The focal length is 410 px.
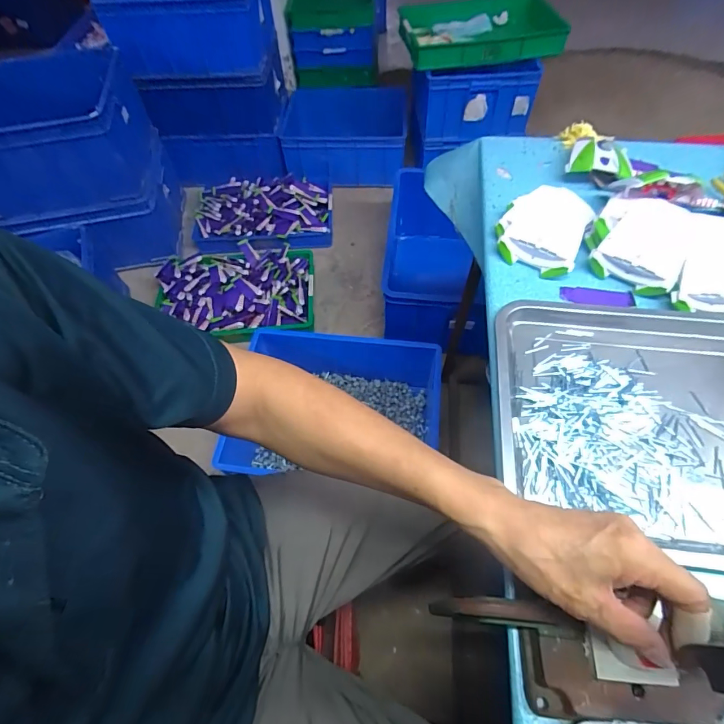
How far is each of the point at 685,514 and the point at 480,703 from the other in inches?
30.57

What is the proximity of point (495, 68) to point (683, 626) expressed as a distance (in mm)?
1625

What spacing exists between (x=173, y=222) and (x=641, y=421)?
1589 mm

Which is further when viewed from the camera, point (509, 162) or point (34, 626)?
point (509, 162)

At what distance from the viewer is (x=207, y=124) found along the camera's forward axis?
1.53m

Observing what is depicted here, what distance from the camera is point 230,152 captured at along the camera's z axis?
1.60 metres

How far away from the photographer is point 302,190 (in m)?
1.59

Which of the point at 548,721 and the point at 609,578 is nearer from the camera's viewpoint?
the point at 609,578

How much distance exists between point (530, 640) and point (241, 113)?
67.98 inches

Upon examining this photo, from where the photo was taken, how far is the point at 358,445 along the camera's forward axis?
33.7cm

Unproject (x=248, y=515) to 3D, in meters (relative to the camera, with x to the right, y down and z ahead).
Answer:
(-0.134, 0.181, 0.485)

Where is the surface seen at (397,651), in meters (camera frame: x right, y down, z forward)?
(0.080, 0.655, 0.927)

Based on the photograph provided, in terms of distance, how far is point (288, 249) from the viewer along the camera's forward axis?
4.912ft

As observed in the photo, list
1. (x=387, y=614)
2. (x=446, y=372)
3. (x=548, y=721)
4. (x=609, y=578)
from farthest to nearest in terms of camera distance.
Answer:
(x=446, y=372)
(x=387, y=614)
(x=548, y=721)
(x=609, y=578)

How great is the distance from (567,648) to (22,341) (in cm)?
42.1

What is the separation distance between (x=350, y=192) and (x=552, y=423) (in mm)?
1509

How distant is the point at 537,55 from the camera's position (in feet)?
4.59

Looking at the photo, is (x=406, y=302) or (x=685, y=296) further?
(x=406, y=302)

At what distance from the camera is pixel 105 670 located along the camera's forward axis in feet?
0.73

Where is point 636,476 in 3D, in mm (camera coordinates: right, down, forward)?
(277, 116, 414)

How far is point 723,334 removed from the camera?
1.615 ft

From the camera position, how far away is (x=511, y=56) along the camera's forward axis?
4.571 ft

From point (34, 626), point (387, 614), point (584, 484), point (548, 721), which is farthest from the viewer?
point (387, 614)
